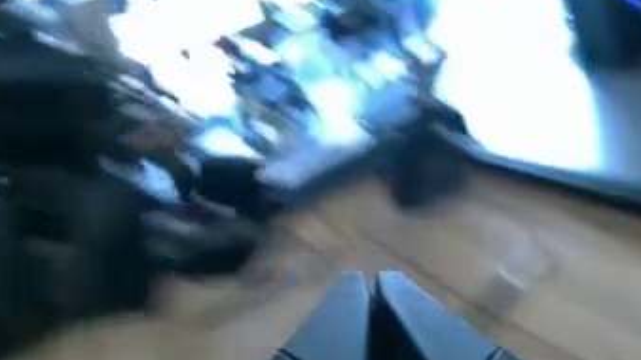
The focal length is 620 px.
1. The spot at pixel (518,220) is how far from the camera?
Approximately 50.9 centimeters.
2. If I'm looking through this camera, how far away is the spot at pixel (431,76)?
It's 58.2 centimeters away.
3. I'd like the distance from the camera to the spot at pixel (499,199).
Somewhere near 55.9 centimeters.
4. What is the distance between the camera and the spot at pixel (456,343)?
7.6 centimeters, roughly.
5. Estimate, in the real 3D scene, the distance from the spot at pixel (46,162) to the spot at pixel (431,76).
Approximately 39.4 centimeters.
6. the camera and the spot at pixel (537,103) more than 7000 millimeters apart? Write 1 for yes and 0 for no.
0
